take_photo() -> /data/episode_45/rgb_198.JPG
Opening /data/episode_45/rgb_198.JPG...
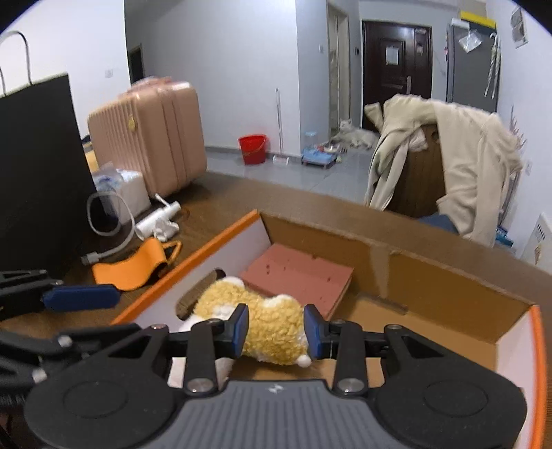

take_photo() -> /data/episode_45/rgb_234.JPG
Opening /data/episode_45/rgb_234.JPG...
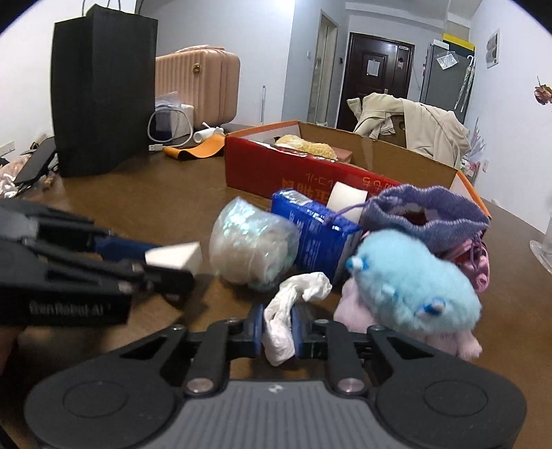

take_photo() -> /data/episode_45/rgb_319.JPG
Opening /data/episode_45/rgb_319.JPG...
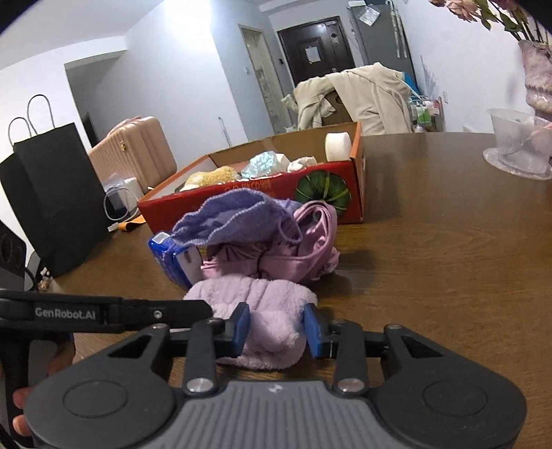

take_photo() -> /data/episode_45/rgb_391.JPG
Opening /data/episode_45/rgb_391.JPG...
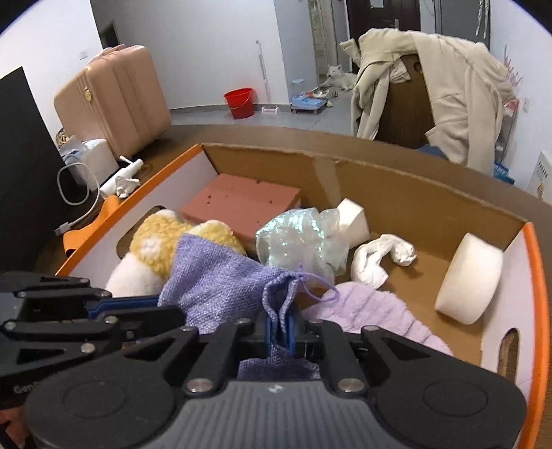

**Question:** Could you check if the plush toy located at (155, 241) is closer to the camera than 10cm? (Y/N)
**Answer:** N.

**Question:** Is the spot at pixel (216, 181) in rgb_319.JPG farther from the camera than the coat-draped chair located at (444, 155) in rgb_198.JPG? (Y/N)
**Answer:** N.

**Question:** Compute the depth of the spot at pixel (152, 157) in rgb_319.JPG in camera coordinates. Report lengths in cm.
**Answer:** Approximately 66.4cm.

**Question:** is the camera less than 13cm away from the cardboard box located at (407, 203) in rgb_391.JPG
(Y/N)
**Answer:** N.

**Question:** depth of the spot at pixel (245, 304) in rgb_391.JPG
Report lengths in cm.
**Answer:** Approximately 13.2cm.

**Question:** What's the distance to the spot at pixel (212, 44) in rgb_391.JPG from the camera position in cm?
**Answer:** Approximately 211.5cm.

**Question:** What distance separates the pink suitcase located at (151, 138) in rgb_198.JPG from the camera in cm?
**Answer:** Approximately 39.5cm.

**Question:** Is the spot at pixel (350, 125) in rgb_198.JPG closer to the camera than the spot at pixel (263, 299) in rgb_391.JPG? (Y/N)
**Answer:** N.

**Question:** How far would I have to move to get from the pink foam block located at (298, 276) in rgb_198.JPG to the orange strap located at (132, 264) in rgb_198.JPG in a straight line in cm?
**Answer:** Approximately 23.3cm.

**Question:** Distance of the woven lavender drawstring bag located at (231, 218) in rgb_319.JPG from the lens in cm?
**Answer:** Approximately 16.9cm.

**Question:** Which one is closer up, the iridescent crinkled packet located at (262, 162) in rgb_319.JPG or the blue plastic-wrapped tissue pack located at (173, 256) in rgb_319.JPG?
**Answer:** The blue plastic-wrapped tissue pack.

